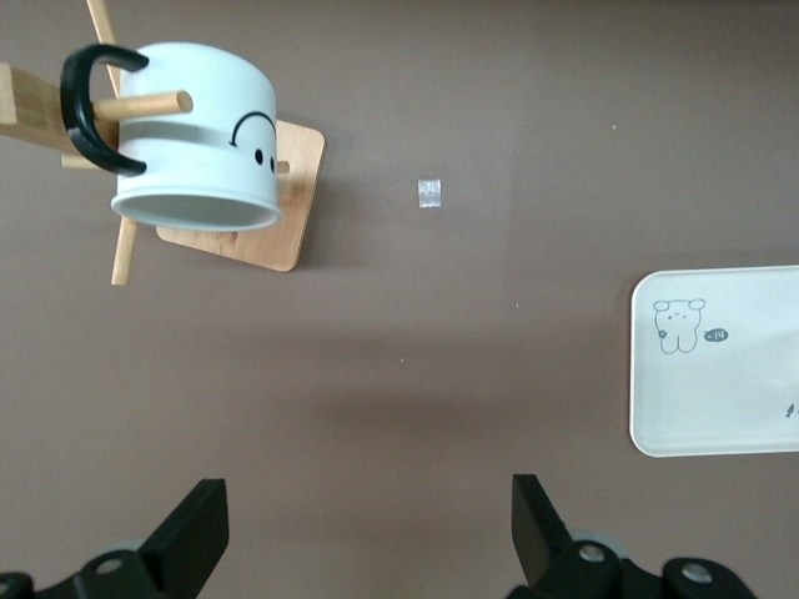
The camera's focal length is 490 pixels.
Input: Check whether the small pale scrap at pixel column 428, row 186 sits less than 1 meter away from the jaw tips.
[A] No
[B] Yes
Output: [B]
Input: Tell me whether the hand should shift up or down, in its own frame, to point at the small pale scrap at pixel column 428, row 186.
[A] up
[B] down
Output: [A]
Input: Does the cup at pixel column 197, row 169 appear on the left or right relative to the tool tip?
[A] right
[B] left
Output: [B]
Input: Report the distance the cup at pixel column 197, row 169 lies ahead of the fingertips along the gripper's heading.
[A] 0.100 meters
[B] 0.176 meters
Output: [A]
